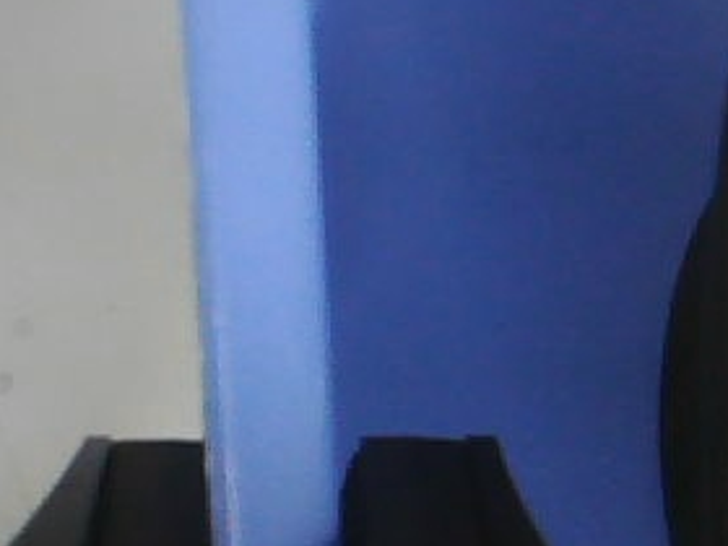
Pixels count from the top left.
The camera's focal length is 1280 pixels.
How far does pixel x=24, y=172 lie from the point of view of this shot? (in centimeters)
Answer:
Pixel x=24, y=172 lies at roughly 116.6 centimeters from the camera.
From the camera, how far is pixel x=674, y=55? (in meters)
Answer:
In camera coordinates, pixel x=674, y=55 has a depth of 0.215 meters.
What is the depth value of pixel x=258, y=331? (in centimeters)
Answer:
Looking through the camera, pixel x=258, y=331 is about 9.9 centimeters away.
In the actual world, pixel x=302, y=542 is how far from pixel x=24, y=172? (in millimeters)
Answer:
The vector from pixel x=302, y=542 to pixel x=24, y=172 has a length of 1122 millimeters.
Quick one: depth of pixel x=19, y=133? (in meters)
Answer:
The estimated depth of pixel x=19, y=133 from the camera is 1.127 meters.
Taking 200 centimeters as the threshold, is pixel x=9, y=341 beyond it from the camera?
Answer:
No.
